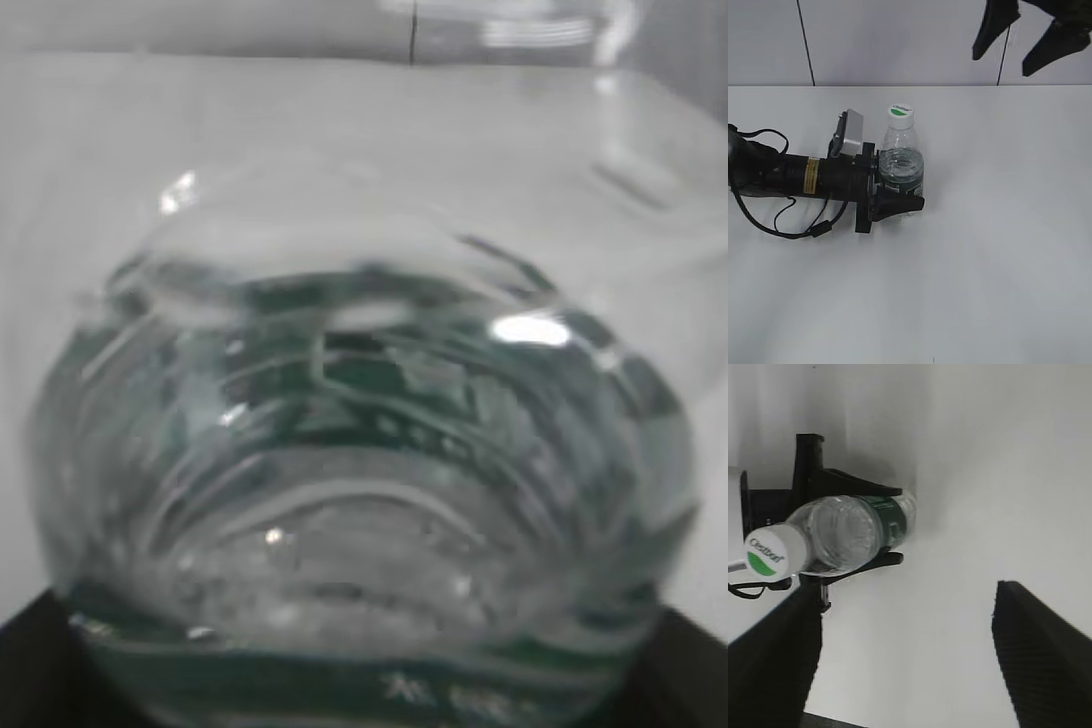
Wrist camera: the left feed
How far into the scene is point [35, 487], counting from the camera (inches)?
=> Approximately 7.4 in.
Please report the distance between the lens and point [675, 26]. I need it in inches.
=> The depth is 27.5 in.
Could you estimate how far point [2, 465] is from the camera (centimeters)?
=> Depth: 19.4 cm.
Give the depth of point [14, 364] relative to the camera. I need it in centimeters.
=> Estimated at 23.3 cm.
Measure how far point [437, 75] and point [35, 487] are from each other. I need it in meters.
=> I get 0.564 m.
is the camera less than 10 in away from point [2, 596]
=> yes
